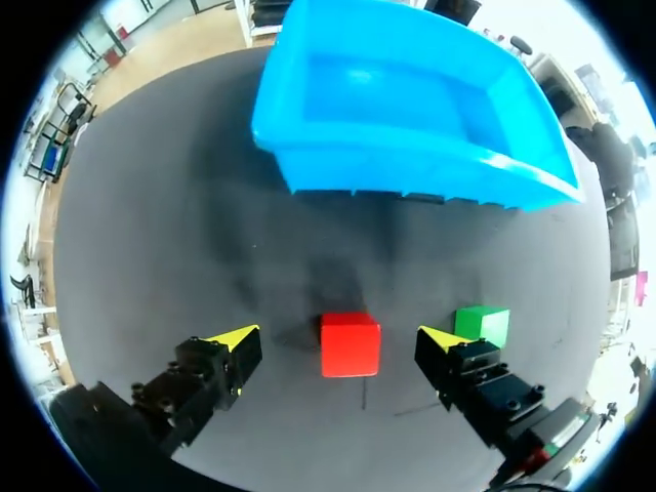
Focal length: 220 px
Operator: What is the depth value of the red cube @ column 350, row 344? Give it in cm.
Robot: The depth is 9.9 centimetres.
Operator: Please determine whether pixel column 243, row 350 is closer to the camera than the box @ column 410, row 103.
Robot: yes
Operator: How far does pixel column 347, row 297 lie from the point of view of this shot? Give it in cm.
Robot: It's roughly 12.9 centimetres from the lens.
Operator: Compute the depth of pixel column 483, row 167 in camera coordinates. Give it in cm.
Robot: The depth is 7.0 centimetres.
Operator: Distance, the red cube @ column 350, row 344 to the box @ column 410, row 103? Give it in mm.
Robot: My estimate is 182 millimetres.
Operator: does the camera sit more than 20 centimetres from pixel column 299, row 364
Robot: no
